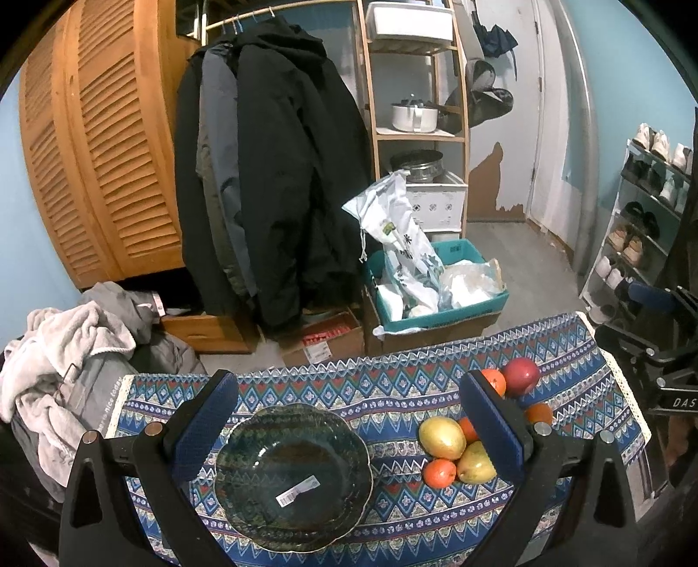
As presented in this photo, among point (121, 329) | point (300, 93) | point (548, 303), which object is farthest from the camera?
point (548, 303)

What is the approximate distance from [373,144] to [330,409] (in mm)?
675

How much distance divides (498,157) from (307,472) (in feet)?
6.16

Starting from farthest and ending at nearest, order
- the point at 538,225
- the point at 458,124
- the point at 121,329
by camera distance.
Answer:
the point at 538,225, the point at 458,124, the point at 121,329

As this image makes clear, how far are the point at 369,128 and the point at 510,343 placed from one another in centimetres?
70.9

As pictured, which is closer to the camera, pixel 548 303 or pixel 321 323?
pixel 321 323

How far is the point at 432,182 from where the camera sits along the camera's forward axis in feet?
2.68

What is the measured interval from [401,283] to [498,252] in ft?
3.61

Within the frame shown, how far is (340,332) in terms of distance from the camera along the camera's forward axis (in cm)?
86.7

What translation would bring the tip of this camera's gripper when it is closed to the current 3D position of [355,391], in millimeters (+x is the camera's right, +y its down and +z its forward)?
(14, 132, 308)

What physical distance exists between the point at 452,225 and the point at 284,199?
0.56m

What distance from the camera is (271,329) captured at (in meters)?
0.94

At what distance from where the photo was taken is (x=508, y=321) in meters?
1.02

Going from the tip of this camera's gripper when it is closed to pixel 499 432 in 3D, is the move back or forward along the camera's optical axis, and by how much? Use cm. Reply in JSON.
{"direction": "back", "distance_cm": 6.0}

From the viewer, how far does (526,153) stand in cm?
133.4

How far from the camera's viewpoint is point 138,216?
572 millimetres

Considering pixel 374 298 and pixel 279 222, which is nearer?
pixel 279 222

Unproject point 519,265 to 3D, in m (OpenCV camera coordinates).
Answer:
(0.986, -0.164, 1.300)

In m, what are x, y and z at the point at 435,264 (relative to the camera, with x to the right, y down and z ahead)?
(0.242, -0.080, 0.708)

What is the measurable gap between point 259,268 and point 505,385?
547 mm

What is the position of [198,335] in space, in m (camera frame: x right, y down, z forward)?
(-0.558, 0.156, 0.884)

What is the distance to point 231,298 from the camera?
66.9 cm

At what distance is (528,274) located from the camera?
1.24 m

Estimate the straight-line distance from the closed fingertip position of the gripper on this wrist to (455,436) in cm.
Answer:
29.6

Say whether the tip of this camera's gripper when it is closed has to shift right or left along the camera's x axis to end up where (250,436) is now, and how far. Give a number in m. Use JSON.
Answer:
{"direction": "left", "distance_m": 0.159}

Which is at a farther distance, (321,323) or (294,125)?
(321,323)

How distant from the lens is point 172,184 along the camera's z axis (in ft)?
1.73
